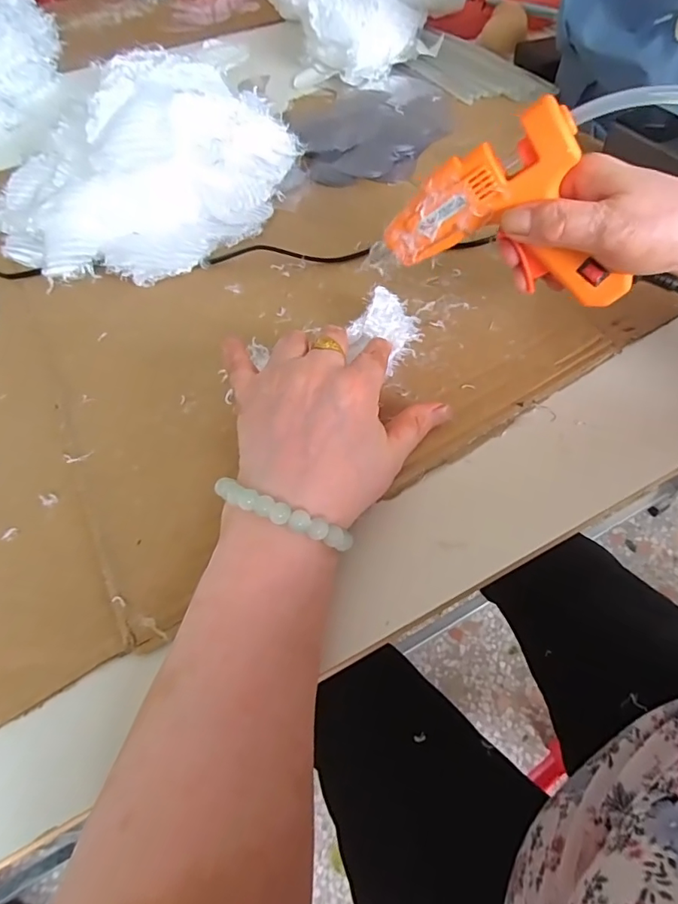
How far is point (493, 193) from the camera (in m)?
0.26
